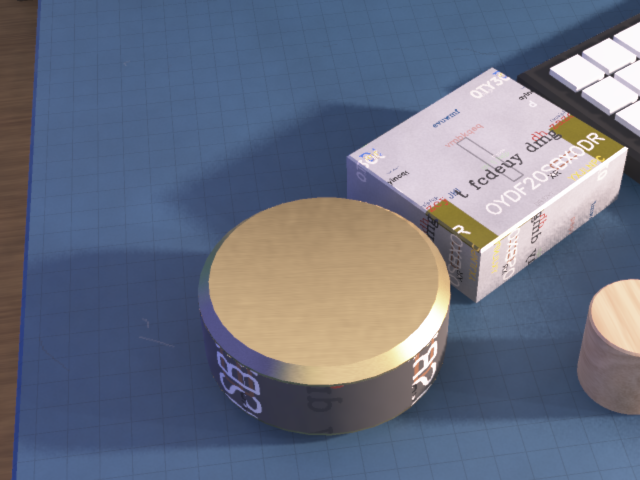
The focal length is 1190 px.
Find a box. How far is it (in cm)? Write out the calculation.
Position in the image: (489, 177)
Edges: (435, 103), (544, 251)
Apparent size = √((544 - 435)² + (251 - 103)²) = 184 px
Physical size ≈ 7.4 cm
Depth = focal length · physical size / apparent size = 1190 · 7.4 / 184 = 47.9 cm
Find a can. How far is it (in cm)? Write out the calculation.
Position in the image: (325, 315)
Edges: (200, 316), (448, 316)
Apparent size = 448 - 200 = 248 px
Physical size ≈ 8.1 cm
Depth = focal length · physical size / apparent size = 1190 · 8.1 / 248 = 38.9 cm
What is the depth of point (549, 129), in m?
0.458
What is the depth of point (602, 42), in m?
0.515
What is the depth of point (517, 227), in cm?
42.3
